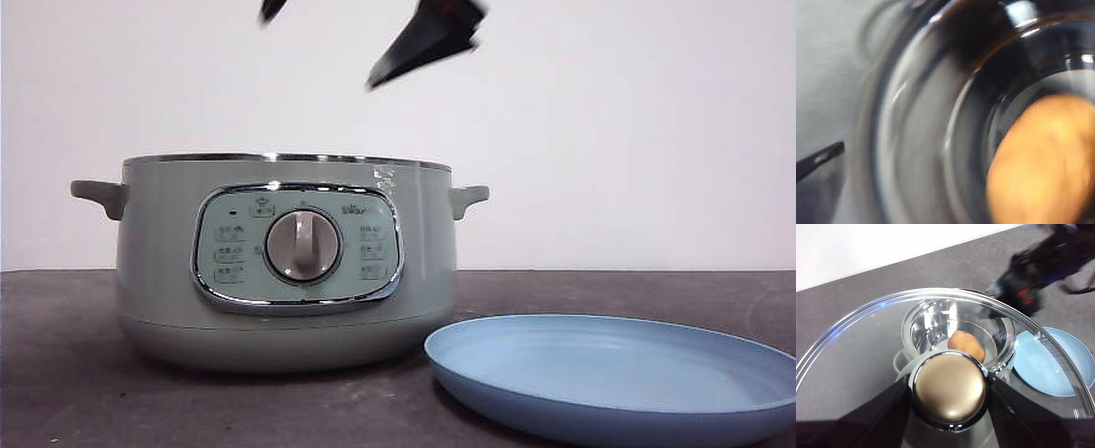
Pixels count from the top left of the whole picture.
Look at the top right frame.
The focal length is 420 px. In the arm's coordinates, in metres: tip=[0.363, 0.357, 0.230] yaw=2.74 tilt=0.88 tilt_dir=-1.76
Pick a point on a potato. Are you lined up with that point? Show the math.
Potato: pixel (1046, 167)
Going straight down, the gripper lands at: (1039, 208)
Offset right in the picture ~ 0.005 m
Offset up in the picture ~ 0.022 m
Picture right, in the arm's axes = (cos(yaw), sin(yaw)) = (cos(2.74), sin(2.74)) = (-0.920, 0.391)
Picture up, in the arm's axes = (-sin(yaw), cos(yaw)) = (-0.391, -0.920)
Move = offset right * picture right + offset up * picture up = 0.005 * (-0.920, 0.391) + 0.022 * (-0.391, -0.920) = (-0.013, -0.018) m
New position = tip + move = (0.363, 0.357) + (-0.013, -0.018) = (0.350, 0.339) m
Distance to move = sqrt((-0.013)**2 + (-0.018)**2) = 0.022 m
Lined up (within 0.02 m)? 0.022 >= 0.02, so no
